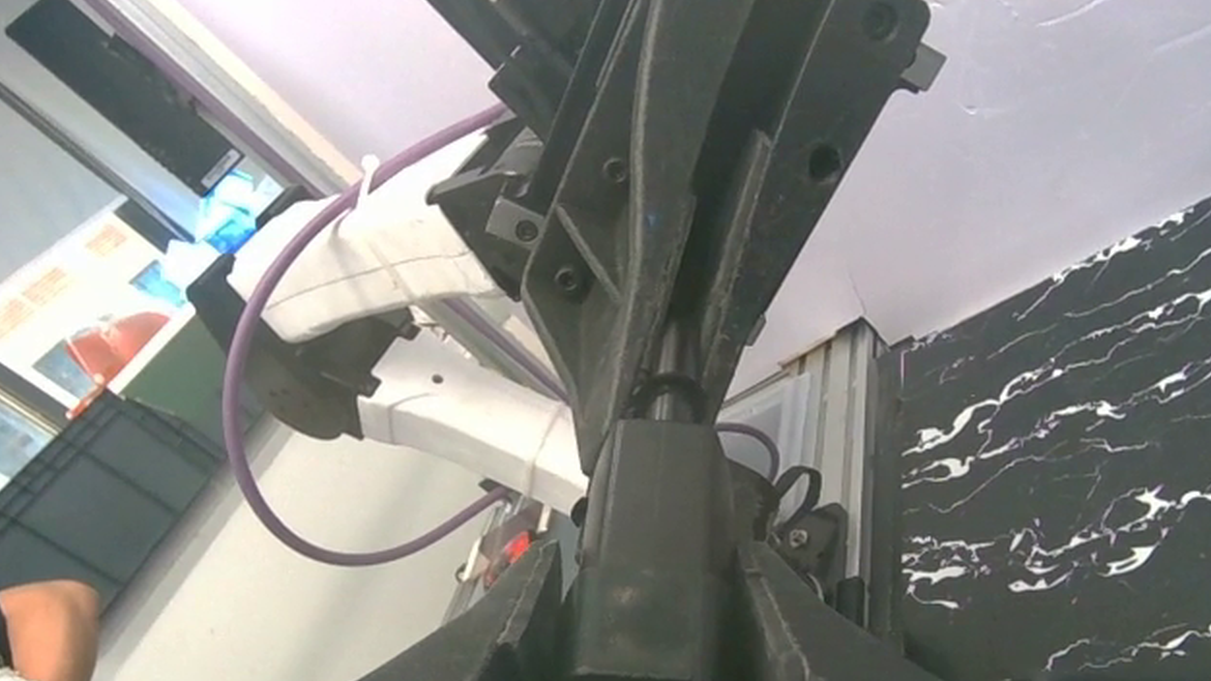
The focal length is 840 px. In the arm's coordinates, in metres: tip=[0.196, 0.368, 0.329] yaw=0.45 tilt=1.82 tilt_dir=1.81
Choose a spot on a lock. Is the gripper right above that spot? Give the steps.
Lock: at (652, 500)
Going straight down, the gripper lands: below the picture
Error right in the picture ~ 0.014 m
Error up in the picture ~ -0.013 m (measured parallel to the ground, though from here the point appears above the landing spot)
Picture right, in the arm's axes = (cos(yaw), sin(yaw)) = (cos(0.45), sin(0.45)) = (0.900, 0.435)
Picture up, in the arm's axes = (-sin(yaw), cos(yaw)) = (-0.435, 0.900)
Move = error right * picture right + error up * picture up = 0.014 * (0.900, 0.435) + (-0.013) * (-0.435, 0.900) = (0.018, -0.006) m
New position = tip + move = (0.196, 0.368) + (0.018, -0.006) = (0.214, 0.362) m
Distance to move = sqrt(0.018**2 + (-0.006)**2) = 0.019 m
Lined up (within 0.02 m)? 0.019 < 0.02, so yes
